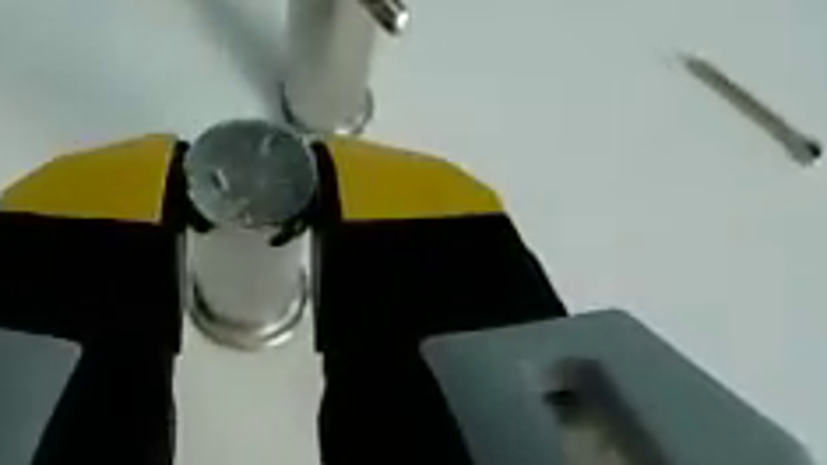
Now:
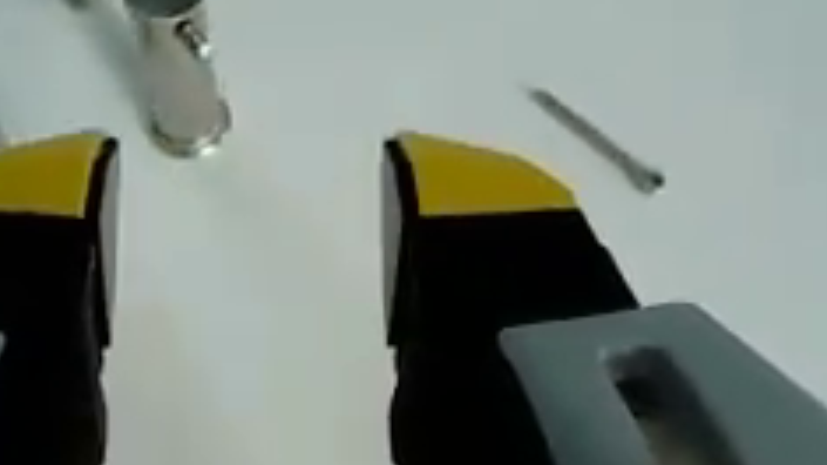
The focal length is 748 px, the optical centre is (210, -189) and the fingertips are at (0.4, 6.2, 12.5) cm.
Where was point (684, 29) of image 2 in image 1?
out of view
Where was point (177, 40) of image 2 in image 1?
[361, 8]
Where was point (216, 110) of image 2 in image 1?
[361, 99]
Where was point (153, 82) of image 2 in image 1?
[291, 61]
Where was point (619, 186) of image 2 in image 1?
[774, 159]
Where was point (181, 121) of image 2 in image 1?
[319, 108]
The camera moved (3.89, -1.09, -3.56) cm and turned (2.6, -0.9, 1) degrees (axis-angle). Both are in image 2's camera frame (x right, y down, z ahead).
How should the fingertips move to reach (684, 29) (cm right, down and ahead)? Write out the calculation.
Same point in image 1: out of view, so can't triangulate
Depth ≈ 21.9 cm
Right of the camera ≈ 16.8 cm
Down from the camera ≈ 7.8 cm
From the fingertips = (right, down, depth) - fingertips = (16.8, 7.8, 21.9) - (0.4, 6.2, 12.5) = (16.4, 1.6, 9.4) cm
Between the fingers? no
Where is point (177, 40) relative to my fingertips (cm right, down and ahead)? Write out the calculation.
Same point in image 1: (361, 8)
Lens distortion: small
Corrected for the turn = (361, 8) rotated by (-2.6, 0.9, -1) degrees = (379, 43)
Shift in x = 379 - 177 = 202 px
Pixels from centre = 379 - 210 = 169 px
Depth = (focal length · move right - pixels from centre · move ahead) / shift = (748 · 3.89 - 169 · (-3.56)) / 202 = (2909.72 - (-601.64)) / 202 = 3511.36 / 202 = 17.4 cm
Right of the camera ≈ -0.8 cm
Down from the camera ≈ 5.5 cm
From the fingertips = (right, down, depth) - fingertips = (-0.8, 5.5, 17.4) - (0.4, 6.2, 12.5) = (-1.2, -0.7, 4.9) cm
Between the fingers? no
